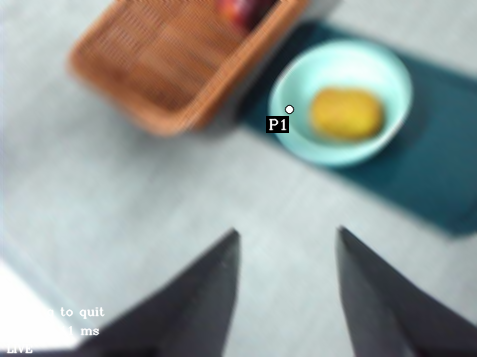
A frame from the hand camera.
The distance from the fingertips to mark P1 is 0.267 meters.
